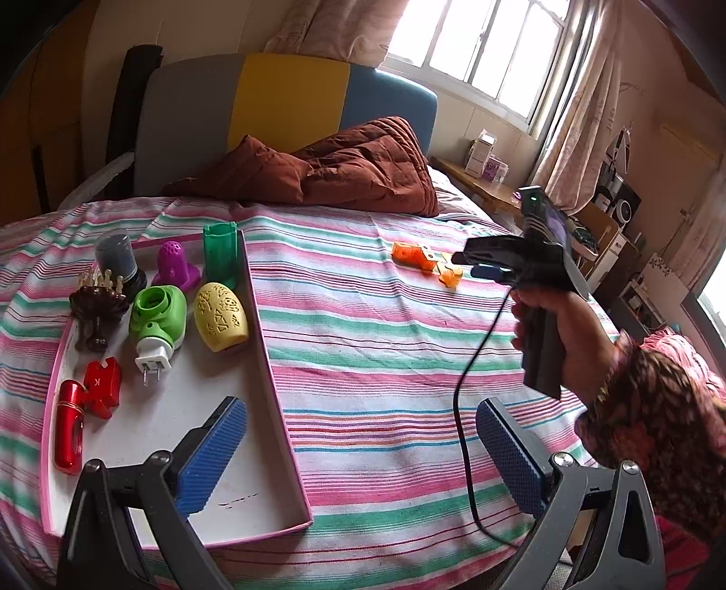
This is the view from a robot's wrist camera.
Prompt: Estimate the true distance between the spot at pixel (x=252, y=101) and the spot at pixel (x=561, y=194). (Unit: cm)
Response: 176.7 cm.

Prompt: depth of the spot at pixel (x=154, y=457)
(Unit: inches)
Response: 2.4 in.

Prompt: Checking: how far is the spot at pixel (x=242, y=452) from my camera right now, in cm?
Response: 15.8 cm.

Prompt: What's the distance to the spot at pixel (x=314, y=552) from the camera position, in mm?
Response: 123 mm.

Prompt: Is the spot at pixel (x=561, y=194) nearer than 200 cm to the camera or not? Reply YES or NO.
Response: YES.

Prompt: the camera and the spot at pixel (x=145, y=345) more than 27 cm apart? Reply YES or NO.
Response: NO.

